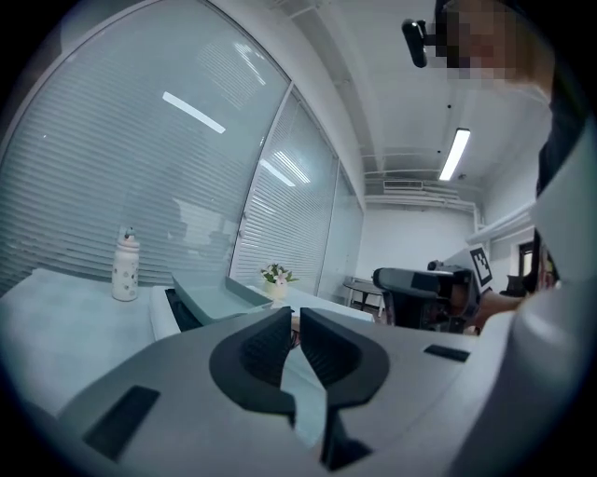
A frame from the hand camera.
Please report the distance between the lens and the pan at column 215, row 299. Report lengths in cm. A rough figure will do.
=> 31 cm
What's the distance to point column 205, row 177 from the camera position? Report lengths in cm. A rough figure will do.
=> 52 cm
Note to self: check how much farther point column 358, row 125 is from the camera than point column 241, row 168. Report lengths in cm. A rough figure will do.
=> 151 cm
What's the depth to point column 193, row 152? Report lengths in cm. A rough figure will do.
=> 45 cm
